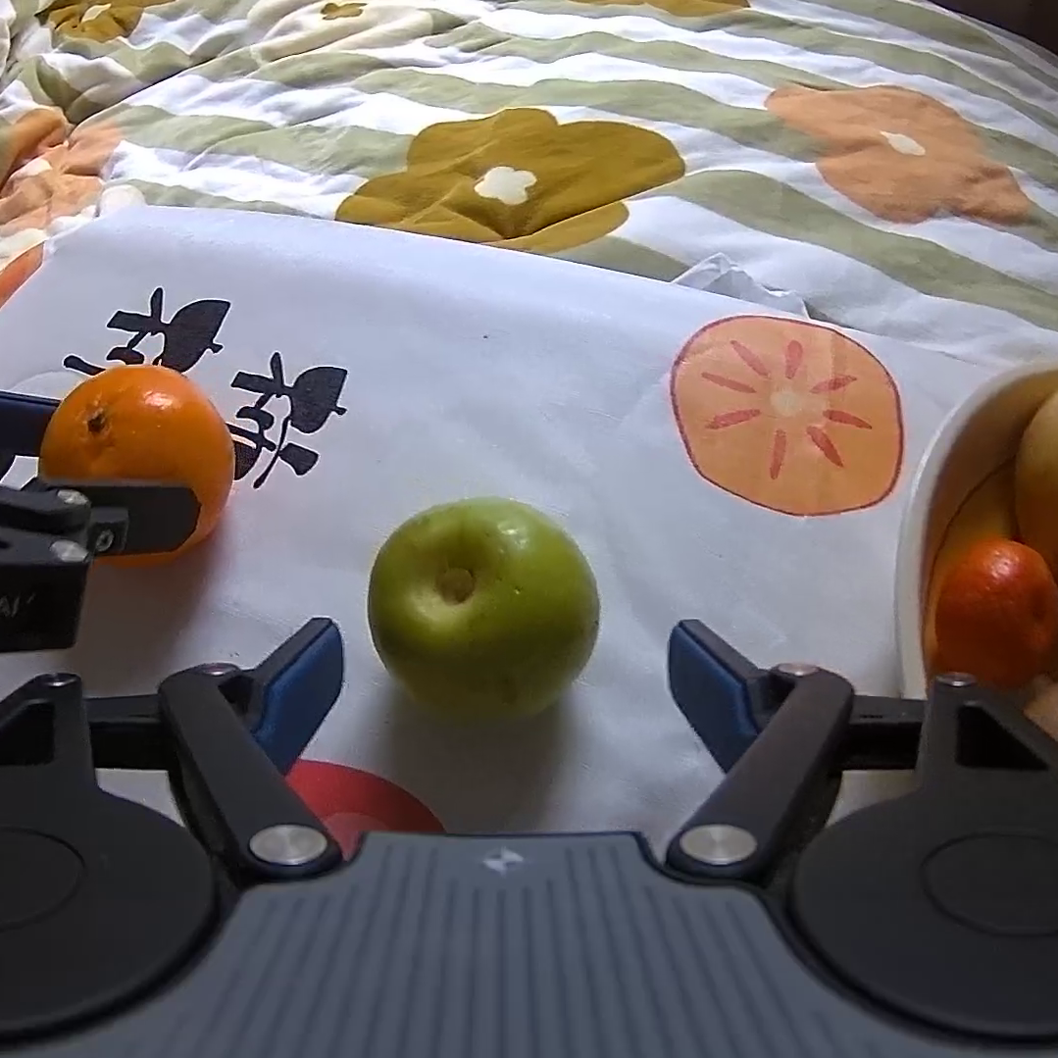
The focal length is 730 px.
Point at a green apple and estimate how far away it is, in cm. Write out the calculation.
Pixel: (484, 607)
Endpoints: (367, 607), (599, 607)
Span in the image = 599 - 367 = 232 px
Real span: about 5.1 cm
Distance from the camera = focal length * real span / span in the image = 730 * 5.1 / 232 = 16.0 cm
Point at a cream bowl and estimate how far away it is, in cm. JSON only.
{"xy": [913, 534], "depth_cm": 16.0}
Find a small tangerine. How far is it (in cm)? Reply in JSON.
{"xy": [996, 612], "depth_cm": 14.6}
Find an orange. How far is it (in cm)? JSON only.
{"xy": [138, 460], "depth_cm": 17.8}
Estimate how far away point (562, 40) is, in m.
0.764
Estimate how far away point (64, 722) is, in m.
0.072
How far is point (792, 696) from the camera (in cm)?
8.8
